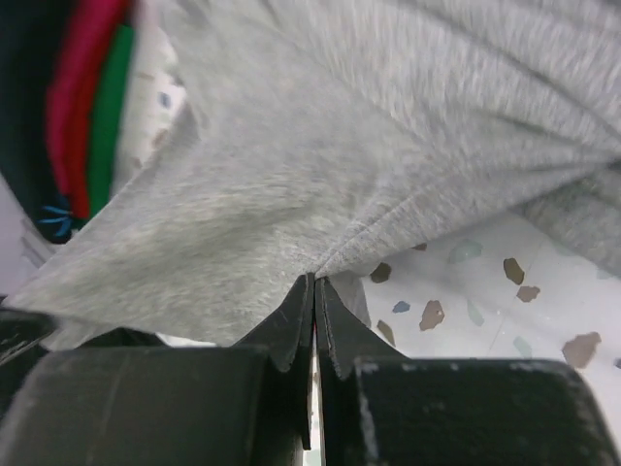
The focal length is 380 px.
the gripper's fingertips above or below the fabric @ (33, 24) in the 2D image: below
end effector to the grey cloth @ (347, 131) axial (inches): 3.2
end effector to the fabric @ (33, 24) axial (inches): 8.7
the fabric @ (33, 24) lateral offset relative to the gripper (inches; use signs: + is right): -8.3
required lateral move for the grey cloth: right
